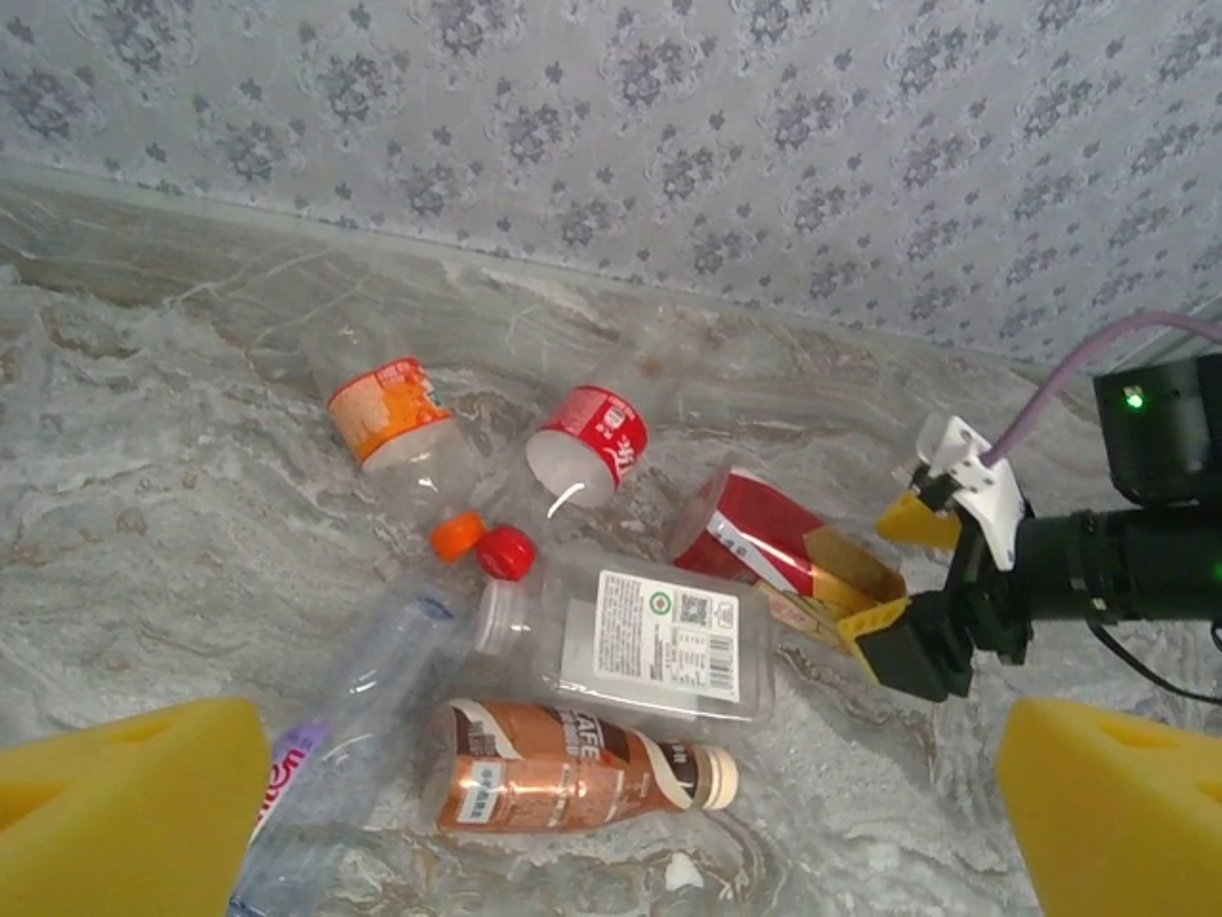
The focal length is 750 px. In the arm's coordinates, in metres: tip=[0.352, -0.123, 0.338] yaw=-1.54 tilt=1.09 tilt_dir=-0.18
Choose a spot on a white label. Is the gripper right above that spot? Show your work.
White label: at (669, 635)
Going straight down, the gripper lands at: (370, 908)
Gap right in the picture: about 0.129 m
Gap up in the picture: about 0.130 m
Picture right, in the arm's axes = (cos(yaw), sin(yaw)) = (cos(-1.54), sin(-1.54)) = (0.031, -1.000)
Picture up, in the arm's axes = (-sin(yaw), cos(yaw)) = (1.000, 0.031)
Move = gap right * picture right + gap up * picture up = 0.129 * (0.031, -1.000) + 0.130 * (1.000, 0.031) = (0.134, -0.125) m
New position = tip + move = (0.352, -0.123) + (0.134, -0.125) = (0.486, -0.248) m
Length of the move = sqrt(0.134^2 + (-0.125)^2) = 0.183 m
Lined up (within 0.02 m)? 0.183 >= 0.02, so no
